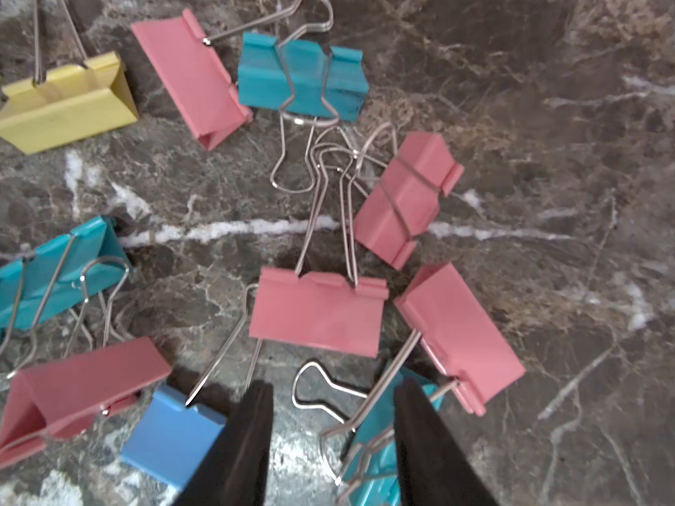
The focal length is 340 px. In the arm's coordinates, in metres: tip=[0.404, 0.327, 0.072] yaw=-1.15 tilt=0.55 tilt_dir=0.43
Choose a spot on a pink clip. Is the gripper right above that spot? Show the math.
Pink clip: pixel (319, 314)
Spot straight below the gripper: (330, 354)
Error right in the image: about -0.005 m
Error up in the image: about 0.014 m
Image right, in the arm's axes = (cos(yaw), sin(yaw)) = (cos(-1.15), sin(-1.15)) = (0.408, -0.913)
Image up, in the arm's axes = (-sin(yaw), cos(yaw)) = (0.913, 0.408)
Move = error right * image right + error up * image up = -0.005 * (0.408, -0.913) + 0.014 * (0.913, 0.408) = (0.011, 0.010) m
Goal = tip + move = (0.404, 0.327) + (0.011, 0.010) = (0.415, 0.337) m
Distance to move = sqrt(0.011^2 + 0.010^2) = 0.015 m
Lined up (within 0.02 m)? 0.015 < 0.02, so yes
